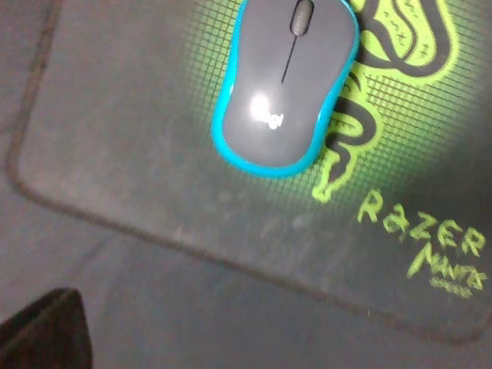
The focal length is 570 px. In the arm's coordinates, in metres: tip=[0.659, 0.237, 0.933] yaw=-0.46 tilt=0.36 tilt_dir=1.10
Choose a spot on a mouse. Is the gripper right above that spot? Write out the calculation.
Mouse: at (296, 34)
Where the gripper would land: (304, 228)
Offset right in the image ≈ -0.003 m
Offset up in the image ≈ 0.085 m
Image right, in the arm's axes = (cos(yaw), sin(yaw)) = (cos(-0.46), sin(-0.46)) = (0.896, -0.444)
Image up, in the arm's axes = (-sin(yaw), cos(yaw)) = (0.444, 0.896)
Move = offset right × image right + offset up × image up = -0.003 × (0.896, -0.444) + 0.085 × (0.444, 0.896) = (0.035, 0.077) m
Target = tip + move = (0.659, 0.237) + (0.035, 0.077) = (0.694, 0.314) m
Length of the move = √(0.035² + 0.077²) = 0.085 m
Lined up (within 0.02 m)? 0.085 ≥ 0.02, so no
